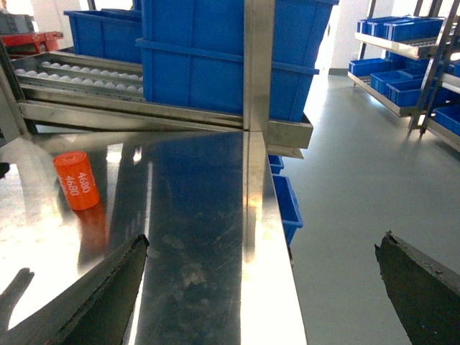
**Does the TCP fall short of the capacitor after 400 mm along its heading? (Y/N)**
N

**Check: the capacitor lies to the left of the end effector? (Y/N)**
Y

